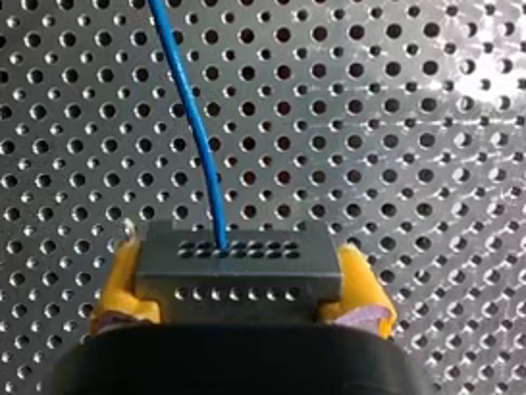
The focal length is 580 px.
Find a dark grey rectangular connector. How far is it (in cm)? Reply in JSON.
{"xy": [264, 282], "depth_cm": 11.4}
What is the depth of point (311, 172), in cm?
33.3
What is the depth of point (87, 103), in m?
0.331
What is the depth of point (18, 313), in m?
0.357
